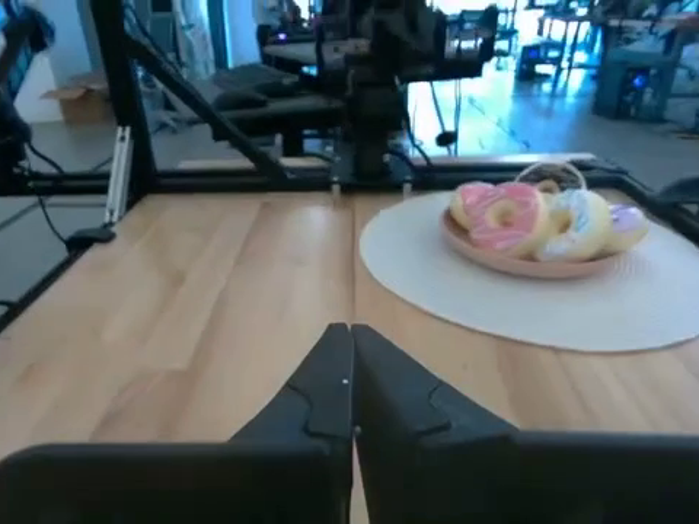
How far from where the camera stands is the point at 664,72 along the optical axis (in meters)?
4.260

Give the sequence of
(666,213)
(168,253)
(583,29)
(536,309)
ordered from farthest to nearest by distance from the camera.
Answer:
(583,29), (666,213), (168,253), (536,309)

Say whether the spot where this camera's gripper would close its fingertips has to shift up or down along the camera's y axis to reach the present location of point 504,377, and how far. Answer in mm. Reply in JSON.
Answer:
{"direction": "down", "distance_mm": 69}

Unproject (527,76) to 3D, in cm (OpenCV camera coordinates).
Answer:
(183.3, -192.2, 509.8)

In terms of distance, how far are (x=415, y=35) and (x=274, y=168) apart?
0.337m

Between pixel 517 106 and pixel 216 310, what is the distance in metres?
4.808

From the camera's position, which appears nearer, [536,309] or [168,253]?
[536,309]

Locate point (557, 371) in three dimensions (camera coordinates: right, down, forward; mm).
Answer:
(159, 85, 379)

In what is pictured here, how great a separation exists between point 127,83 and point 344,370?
708mm

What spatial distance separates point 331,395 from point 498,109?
193.86 inches

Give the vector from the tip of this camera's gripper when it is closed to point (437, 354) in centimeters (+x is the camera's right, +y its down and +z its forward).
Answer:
(7.0, 5.6, 28.6)

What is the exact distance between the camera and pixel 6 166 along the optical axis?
2.321 feet

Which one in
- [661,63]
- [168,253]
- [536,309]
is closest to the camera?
[536,309]

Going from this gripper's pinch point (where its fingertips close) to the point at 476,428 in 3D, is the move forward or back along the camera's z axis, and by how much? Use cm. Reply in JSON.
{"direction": "back", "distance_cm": 4.7}

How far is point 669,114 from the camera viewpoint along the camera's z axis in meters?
4.321

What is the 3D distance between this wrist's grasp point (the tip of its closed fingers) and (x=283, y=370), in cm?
27.9

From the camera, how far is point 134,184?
27.78 inches

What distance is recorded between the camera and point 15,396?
13.55 inches

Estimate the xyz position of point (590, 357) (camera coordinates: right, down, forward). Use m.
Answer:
(0.191, 0.076, 0.395)

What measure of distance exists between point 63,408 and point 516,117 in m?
4.600

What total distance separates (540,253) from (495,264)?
0.043 m

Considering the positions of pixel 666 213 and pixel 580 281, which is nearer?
pixel 580 281

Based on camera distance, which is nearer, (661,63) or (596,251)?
(596,251)

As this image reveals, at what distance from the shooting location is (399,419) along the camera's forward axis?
0.225ft

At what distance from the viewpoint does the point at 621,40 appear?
4570 millimetres

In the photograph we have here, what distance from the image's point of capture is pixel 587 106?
4698 millimetres

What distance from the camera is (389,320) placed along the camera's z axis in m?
0.434
